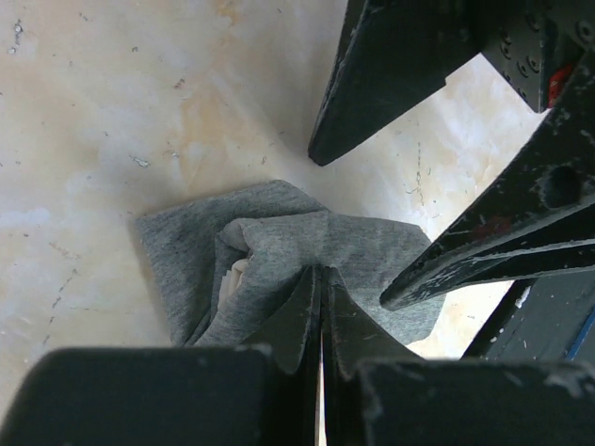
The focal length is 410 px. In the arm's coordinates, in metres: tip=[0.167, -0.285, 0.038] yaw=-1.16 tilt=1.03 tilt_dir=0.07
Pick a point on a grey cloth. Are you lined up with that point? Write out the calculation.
Grey cloth: at (264, 223)
Where the gripper would land, going straight down: (291, 275)
Gap right in the image ≈ -0.023 m
Gap up in the image ≈ 0.019 m
Image right, in the arm's axes = (cos(yaw), sin(yaw)) = (cos(-1.16), sin(-1.16)) = (0.399, -0.917)
Image up, in the arm's axes = (-sin(yaw), cos(yaw)) = (0.917, 0.399)
Move = gap right × image right + gap up × image up = -0.023 × (0.399, -0.917) + 0.019 × (0.917, 0.399) = (0.008, 0.029) m
New position = tip + move = (0.167, -0.285) + (0.008, 0.029) = (0.175, -0.256) m
Length of the move = √(0.008² + 0.029²) = 0.030 m
Lined up (within 0.02 m)? 0.030 ≥ 0.02, so no
